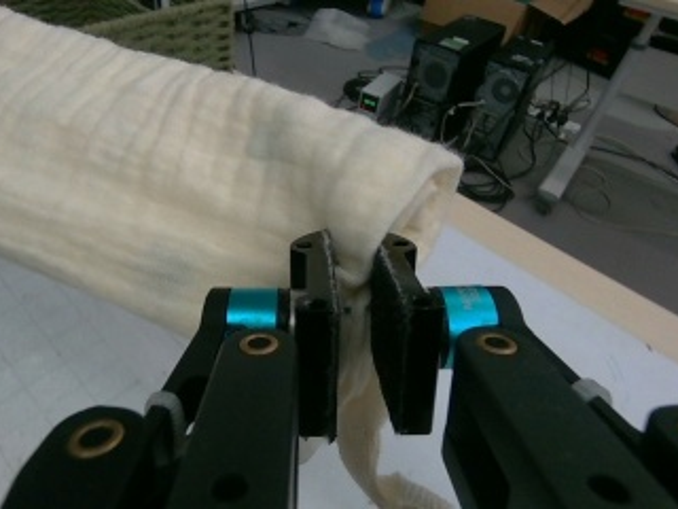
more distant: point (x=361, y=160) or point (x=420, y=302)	Point (x=361, y=160)
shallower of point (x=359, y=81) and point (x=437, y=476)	Point (x=437, y=476)
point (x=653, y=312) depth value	37.4 cm
